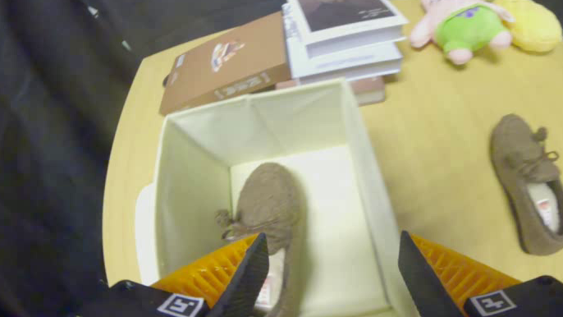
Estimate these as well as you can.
checking depth order, pixel (441, 32) or pixel (540, 195) nearer the camera? -> pixel (540, 195)
Tell me whether pixel (149, 25) is closer to the camera than pixel (280, 139). Answer yes or no. -> No
Has pixel (440, 212) got more than 10 centimetres of space between it and the camera? Answer yes or no. -> Yes
Seen from the camera, which is farther off, pixel (354, 199) or pixel (361, 298)? -> pixel (354, 199)
I want to know how far pixel (441, 32) is from pixel (354, 199). Give it in cm. -> 36.9
